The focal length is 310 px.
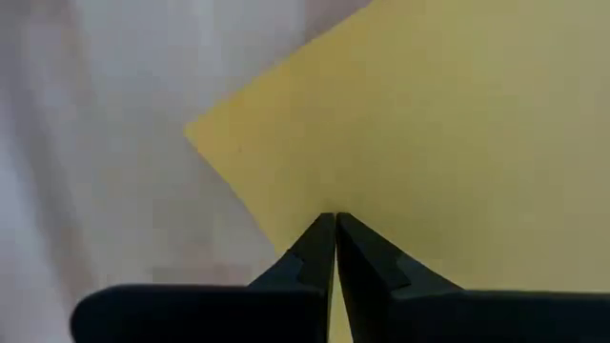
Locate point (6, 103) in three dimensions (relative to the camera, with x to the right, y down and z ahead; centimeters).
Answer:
(-11.1, -2.6, 11.3)

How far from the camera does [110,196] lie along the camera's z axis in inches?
4.66

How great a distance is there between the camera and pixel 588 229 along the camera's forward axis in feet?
0.34

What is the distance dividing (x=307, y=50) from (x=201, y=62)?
36mm

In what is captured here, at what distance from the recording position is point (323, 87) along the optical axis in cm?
10.2

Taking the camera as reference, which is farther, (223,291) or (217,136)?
(217,136)

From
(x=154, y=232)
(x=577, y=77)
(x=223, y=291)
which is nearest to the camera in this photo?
(x=223, y=291)

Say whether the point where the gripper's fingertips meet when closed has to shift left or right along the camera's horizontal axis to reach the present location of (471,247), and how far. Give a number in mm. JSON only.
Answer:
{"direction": "right", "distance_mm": 49}

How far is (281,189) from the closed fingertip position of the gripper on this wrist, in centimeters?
2.4

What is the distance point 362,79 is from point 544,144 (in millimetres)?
63

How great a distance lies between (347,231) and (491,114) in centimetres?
6.1

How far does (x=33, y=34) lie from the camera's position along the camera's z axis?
4.16 inches

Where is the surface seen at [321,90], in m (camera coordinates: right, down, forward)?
(0.005, -0.028, 0.102)

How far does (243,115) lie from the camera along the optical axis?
107 millimetres

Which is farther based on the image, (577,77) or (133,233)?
(133,233)

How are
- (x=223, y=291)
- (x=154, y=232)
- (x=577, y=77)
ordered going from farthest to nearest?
1. (x=154, y=232)
2. (x=577, y=77)
3. (x=223, y=291)

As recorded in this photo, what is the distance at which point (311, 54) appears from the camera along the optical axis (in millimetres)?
100

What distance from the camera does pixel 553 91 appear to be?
0.311 ft

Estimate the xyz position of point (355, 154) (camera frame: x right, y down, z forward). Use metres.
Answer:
(0.017, -0.007, 0.107)

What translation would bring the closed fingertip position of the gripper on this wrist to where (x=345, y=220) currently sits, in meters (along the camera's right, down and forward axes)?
(0.002, -0.005, -0.014)

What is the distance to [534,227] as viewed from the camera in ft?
0.35

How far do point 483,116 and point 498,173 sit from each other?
2.0cm

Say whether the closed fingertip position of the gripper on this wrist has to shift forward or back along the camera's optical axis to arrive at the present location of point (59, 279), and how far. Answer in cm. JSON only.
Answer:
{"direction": "forward", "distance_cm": 2.5}

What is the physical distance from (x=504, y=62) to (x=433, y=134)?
30 mm

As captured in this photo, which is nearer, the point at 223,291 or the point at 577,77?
the point at 223,291

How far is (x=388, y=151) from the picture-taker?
0.11 m

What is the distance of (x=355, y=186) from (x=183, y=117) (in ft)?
0.22
